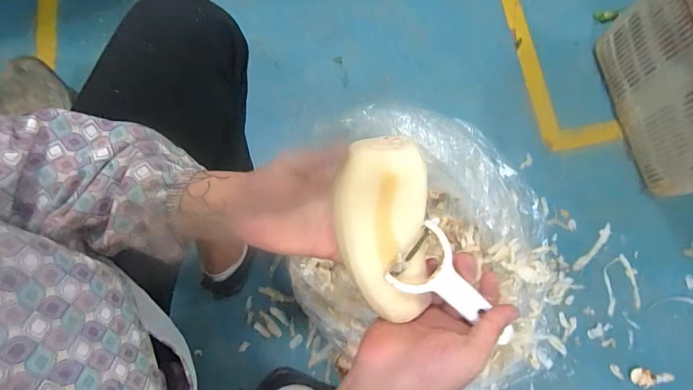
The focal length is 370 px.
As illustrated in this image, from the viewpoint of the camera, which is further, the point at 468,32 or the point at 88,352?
the point at 468,32

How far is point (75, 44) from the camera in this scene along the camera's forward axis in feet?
3.08

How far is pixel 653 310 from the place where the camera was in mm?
767

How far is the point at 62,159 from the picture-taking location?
32.9 cm

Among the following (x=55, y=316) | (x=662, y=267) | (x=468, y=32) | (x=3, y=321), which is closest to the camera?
(x=3, y=321)

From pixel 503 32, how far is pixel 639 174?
1.470 ft

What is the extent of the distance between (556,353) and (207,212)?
0.71 m

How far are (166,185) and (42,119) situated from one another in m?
0.12

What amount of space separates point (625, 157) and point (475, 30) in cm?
45.3

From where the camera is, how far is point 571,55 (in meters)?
0.90

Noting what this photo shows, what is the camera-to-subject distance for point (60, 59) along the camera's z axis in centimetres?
93.5

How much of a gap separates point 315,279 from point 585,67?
0.81 m

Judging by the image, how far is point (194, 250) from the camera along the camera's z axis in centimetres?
68.6

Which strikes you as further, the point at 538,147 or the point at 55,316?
the point at 538,147

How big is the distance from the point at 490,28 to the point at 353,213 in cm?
83.2

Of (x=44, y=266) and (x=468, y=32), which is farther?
(x=468, y=32)

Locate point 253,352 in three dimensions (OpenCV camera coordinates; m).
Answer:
(-0.186, 0.316, 0.744)

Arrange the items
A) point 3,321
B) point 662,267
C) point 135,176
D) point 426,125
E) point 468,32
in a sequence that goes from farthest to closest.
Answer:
point 468,32 > point 662,267 > point 426,125 > point 135,176 > point 3,321

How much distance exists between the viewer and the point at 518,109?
0.88 meters

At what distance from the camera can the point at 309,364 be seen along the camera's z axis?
71.9 cm

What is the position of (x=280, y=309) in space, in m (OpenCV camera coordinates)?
(-0.134, 0.233, 0.756)

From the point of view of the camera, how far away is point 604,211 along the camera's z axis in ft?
2.62

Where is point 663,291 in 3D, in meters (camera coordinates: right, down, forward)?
(0.662, 0.202, 0.776)
